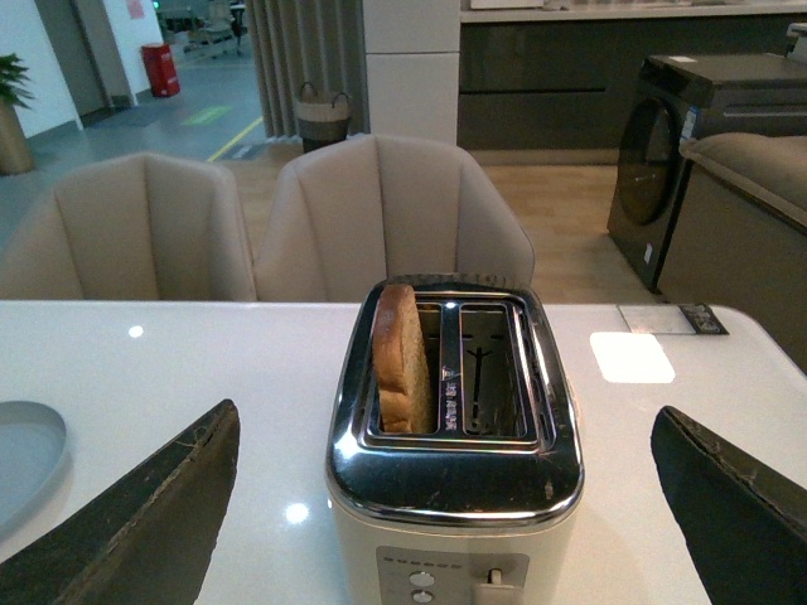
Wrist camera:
Q1. Distance-wise, which is closer to the fingertips: the toaster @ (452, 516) or the bread? Answer in a sentence.
A1. Of the toaster and the bread, the one the claw is nearest to is the toaster.

